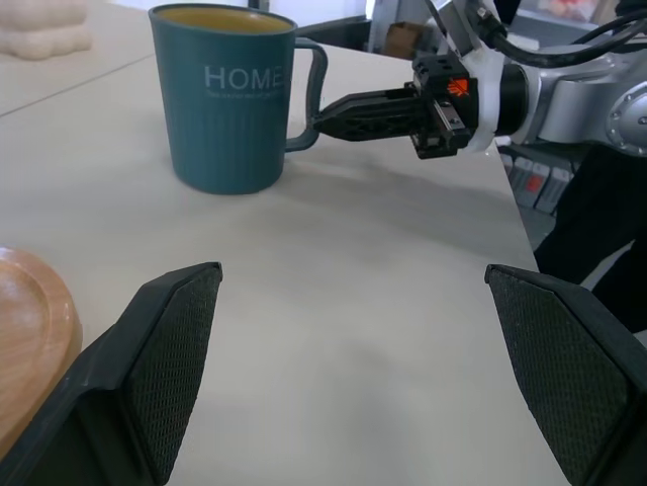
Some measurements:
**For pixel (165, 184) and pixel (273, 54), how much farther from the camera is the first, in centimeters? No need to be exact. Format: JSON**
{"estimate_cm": 5}

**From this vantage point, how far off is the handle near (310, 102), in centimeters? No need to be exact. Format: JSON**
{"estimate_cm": 26}

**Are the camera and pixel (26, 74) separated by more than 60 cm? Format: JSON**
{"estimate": false}

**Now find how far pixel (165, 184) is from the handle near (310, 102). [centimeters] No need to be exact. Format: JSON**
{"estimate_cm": 11}

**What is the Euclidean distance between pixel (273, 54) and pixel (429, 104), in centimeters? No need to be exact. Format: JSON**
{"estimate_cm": 10}

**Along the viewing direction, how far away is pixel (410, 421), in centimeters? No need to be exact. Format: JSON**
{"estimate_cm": 15}

